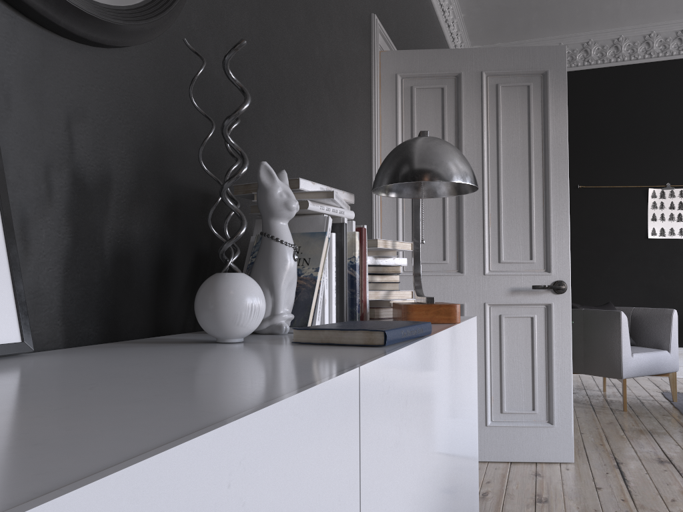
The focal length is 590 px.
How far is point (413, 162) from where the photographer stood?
1.70 meters

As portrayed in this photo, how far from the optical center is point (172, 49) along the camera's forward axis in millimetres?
1508

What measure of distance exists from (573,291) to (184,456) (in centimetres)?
703

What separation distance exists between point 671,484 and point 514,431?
2.60ft

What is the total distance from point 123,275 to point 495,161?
8.49ft

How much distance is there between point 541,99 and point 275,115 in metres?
1.96

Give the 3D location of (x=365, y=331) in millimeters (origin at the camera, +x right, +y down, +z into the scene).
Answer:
(43, 114, 1052)

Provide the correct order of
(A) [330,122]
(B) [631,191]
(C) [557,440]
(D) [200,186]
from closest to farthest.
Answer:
(D) [200,186] → (A) [330,122] → (C) [557,440] → (B) [631,191]

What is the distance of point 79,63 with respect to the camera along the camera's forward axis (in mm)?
1201

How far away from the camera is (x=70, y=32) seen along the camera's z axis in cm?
114

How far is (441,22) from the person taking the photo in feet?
18.5

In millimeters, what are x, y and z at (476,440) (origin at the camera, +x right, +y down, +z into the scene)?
(478, 611, 2093)

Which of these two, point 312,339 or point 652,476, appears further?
point 652,476

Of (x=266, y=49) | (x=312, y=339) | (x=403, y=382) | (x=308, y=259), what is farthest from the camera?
(x=266, y=49)

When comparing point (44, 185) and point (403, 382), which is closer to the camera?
point (403, 382)

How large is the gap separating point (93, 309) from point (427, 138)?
3.45 ft

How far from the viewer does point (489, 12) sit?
20.6 ft

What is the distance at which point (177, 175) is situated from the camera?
4.98 ft

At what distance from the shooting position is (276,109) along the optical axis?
210 centimetres

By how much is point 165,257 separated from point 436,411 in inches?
29.5

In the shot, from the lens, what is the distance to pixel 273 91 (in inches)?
82.0

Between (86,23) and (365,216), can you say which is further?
(365,216)

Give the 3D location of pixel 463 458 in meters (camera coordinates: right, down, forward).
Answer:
(0.36, 0.56, 1.74)
